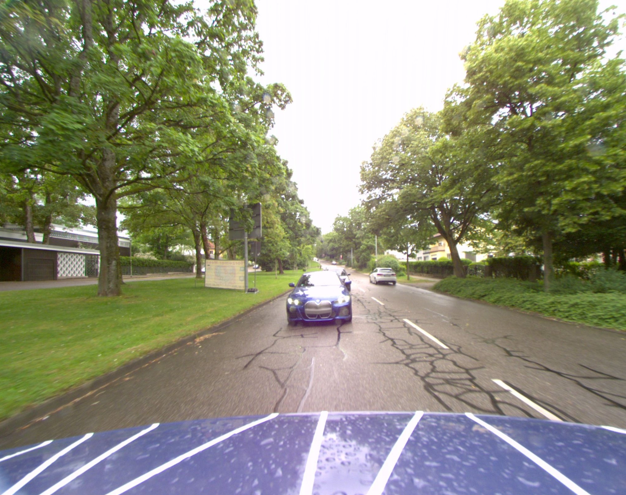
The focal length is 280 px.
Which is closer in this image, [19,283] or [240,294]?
[240,294]

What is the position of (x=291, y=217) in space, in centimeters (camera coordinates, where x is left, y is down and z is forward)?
(277, -400, 3925)

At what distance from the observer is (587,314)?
7.32 metres

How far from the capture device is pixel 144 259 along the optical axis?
42.5 metres

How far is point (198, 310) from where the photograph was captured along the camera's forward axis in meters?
10.4

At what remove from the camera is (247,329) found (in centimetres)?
818

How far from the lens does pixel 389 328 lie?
7340mm

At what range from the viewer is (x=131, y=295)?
13686 millimetres

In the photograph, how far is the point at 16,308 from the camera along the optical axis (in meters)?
9.50

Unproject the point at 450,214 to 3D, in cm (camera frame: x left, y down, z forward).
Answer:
(-840, -199, 1703)

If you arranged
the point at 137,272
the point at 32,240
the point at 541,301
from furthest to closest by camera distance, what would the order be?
1. the point at 137,272
2. the point at 32,240
3. the point at 541,301

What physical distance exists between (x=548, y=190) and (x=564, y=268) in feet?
35.8

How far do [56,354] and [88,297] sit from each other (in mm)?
8235

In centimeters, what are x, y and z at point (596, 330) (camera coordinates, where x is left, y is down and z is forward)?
(-737, 214, 682)

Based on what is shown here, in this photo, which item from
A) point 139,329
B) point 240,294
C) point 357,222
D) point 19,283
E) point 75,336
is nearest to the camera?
point 75,336

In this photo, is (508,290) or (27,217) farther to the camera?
(27,217)

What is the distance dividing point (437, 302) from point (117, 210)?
558 inches

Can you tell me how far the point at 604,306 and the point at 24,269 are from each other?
37498 mm

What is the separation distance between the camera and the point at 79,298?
1207 cm

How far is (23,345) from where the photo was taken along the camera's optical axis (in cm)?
596

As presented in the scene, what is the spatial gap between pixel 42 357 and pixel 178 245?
6733 centimetres

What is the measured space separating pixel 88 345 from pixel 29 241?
33.5 meters

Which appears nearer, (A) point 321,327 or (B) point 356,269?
(A) point 321,327
